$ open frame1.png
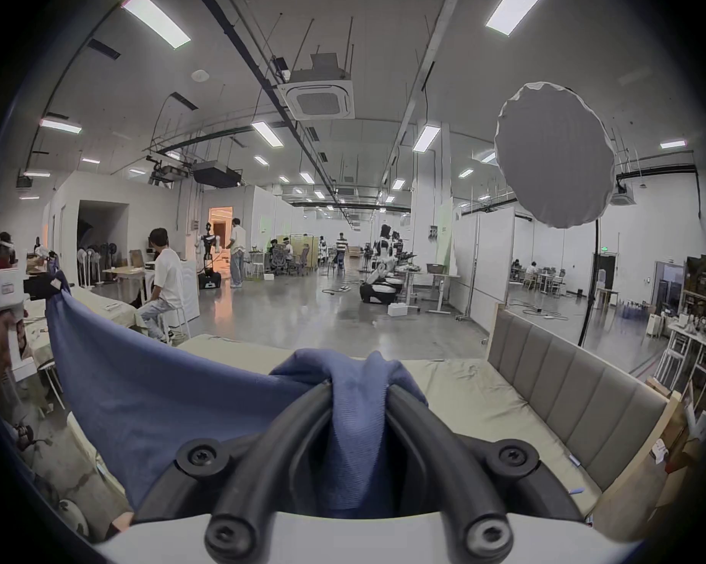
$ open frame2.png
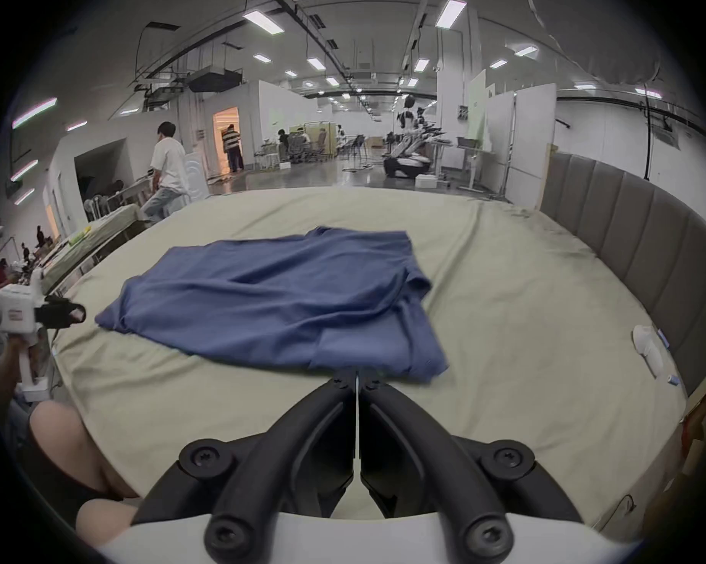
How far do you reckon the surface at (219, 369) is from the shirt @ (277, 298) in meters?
0.13 m.
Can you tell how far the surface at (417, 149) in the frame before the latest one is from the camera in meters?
4.26 m.
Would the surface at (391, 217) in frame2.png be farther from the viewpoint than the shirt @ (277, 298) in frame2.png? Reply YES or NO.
YES.
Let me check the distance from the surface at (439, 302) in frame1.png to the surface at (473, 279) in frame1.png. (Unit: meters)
0.79 m.
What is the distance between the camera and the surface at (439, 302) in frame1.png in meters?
3.82 m.
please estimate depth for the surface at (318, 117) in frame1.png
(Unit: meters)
2.95 m.
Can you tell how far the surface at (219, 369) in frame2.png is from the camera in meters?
0.21 m.
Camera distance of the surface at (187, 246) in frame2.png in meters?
0.50 m.
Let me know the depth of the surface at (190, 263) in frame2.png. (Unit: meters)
0.41 m.
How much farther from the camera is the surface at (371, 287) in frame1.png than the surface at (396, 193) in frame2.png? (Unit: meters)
3.37 m.
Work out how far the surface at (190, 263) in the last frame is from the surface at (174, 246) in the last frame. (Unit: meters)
0.19 m.
